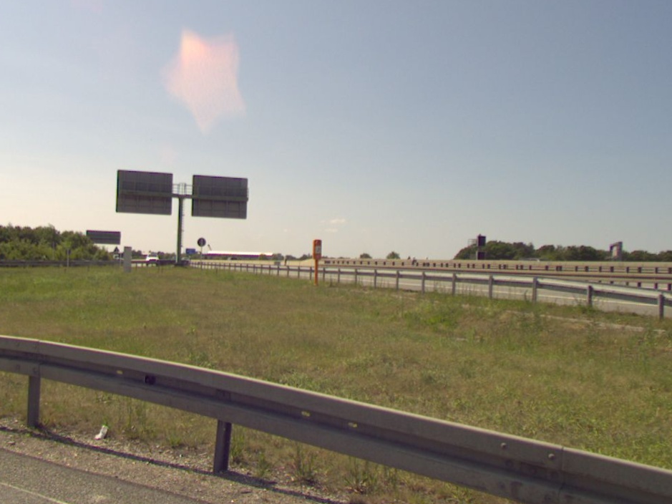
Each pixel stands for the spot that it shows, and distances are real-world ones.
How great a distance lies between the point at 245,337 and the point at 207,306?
7.53m

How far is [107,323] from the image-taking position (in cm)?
1394

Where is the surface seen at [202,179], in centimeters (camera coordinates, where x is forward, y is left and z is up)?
(7350, 1389, 738)

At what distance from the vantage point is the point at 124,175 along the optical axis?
70174mm

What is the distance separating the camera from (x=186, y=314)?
1613 cm

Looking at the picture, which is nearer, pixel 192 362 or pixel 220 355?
pixel 192 362

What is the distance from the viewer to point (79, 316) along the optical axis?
14862 mm

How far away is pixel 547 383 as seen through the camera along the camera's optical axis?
803 cm

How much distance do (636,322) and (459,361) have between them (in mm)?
6490

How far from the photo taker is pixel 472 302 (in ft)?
66.4

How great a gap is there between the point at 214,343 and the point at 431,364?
3314mm

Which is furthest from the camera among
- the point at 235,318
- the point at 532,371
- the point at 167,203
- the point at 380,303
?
the point at 167,203

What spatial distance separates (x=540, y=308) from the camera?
57.6 ft

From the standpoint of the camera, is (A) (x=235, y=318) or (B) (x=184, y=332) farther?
(A) (x=235, y=318)

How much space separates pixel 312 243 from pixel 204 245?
30802 mm

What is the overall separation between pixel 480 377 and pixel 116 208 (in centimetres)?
6626

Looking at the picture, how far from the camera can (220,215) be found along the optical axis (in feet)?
244

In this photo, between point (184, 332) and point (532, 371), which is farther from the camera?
point (184, 332)

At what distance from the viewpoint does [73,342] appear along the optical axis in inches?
432

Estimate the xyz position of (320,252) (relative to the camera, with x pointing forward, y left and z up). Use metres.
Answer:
(30.48, 0.70, -0.02)

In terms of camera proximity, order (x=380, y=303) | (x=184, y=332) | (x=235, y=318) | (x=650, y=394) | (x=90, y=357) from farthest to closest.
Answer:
(x=380, y=303) → (x=235, y=318) → (x=184, y=332) → (x=90, y=357) → (x=650, y=394)

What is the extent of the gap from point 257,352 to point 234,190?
215 ft

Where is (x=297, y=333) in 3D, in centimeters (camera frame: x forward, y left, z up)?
(1223, 68, -136)
